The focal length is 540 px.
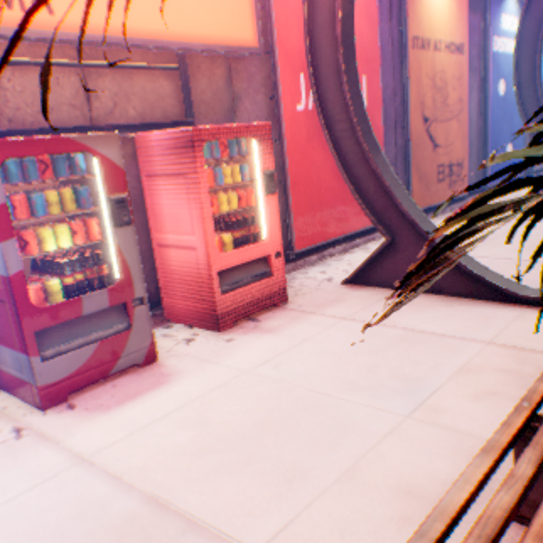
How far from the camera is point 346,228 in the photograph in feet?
28.7

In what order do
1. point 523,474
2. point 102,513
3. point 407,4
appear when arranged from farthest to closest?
point 407,4 > point 102,513 > point 523,474

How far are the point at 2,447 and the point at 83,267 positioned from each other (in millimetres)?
1549

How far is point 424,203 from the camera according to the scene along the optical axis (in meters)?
10.7

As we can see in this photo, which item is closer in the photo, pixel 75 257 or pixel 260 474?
pixel 260 474

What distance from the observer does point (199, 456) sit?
3.41 metres

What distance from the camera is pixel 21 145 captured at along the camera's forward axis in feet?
13.2

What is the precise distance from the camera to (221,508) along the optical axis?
114 inches

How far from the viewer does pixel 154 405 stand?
4.17m

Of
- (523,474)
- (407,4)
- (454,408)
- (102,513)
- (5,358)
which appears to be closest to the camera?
(523,474)

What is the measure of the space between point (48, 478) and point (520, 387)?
3.26 meters

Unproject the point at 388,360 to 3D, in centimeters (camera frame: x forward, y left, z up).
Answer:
(451, -101, -76)

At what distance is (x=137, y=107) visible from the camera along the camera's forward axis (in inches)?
233

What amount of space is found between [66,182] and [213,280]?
1.61 m

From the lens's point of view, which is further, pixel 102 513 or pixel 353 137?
pixel 353 137

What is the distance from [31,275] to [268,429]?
2442 millimetres

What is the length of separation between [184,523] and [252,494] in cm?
39

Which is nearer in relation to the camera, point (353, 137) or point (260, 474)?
point (260, 474)

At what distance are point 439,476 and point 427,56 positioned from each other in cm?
918

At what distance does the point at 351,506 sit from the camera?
9.07ft

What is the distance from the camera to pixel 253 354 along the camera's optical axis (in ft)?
16.2

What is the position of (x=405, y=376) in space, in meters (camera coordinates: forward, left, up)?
(4.16, -1.07, -0.84)

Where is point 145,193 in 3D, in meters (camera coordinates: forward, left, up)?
(5.87, 1.32, 0.82)
